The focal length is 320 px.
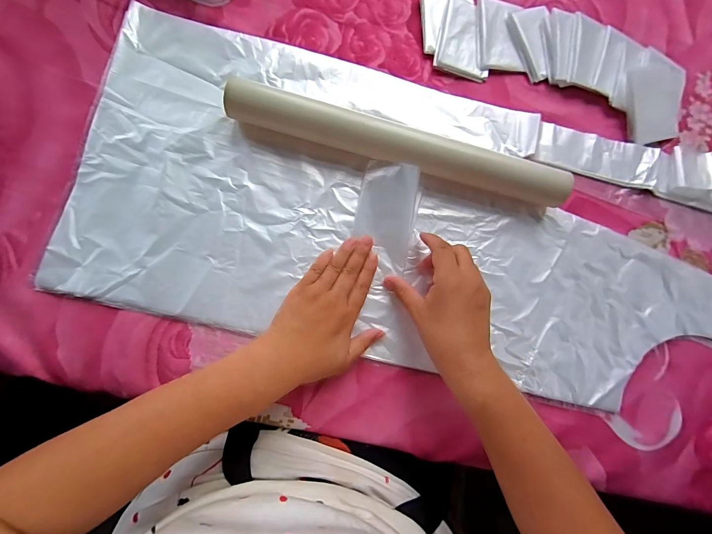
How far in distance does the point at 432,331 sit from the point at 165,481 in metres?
0.294

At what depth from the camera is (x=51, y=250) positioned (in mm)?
307

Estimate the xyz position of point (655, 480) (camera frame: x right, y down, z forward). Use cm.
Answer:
(31.6, 22.5, 33.8)

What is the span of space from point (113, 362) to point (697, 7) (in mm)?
795

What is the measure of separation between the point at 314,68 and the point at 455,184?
200 mm

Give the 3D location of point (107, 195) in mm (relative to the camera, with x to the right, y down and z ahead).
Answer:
(-246, -71, 318)

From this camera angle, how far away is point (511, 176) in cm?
32.3

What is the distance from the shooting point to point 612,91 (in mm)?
370

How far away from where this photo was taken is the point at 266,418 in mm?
318

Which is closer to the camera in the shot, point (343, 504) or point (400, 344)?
point (343, 504)

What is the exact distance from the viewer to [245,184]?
33.3 centimetres

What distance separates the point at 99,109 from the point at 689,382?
692mm

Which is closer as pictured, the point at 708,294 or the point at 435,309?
the point at 435,309

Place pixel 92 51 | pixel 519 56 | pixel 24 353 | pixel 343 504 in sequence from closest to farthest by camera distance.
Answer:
pixel 343 504
pixel 24 353
pixel 92 51
pixel 519 56

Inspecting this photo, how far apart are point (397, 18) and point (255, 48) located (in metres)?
0.168

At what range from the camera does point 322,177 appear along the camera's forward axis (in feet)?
1.119

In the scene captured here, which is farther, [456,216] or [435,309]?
[456,216]

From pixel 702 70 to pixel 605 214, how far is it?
23.6 centimetres

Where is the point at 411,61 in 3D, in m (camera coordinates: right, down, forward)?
(0.063, -0.236, 0.368)

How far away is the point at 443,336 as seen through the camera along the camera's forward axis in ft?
0.911

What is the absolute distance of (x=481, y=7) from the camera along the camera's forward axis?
36.7cm

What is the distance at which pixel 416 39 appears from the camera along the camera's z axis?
0.371m

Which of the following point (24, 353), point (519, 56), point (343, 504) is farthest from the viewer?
point (519, 56)
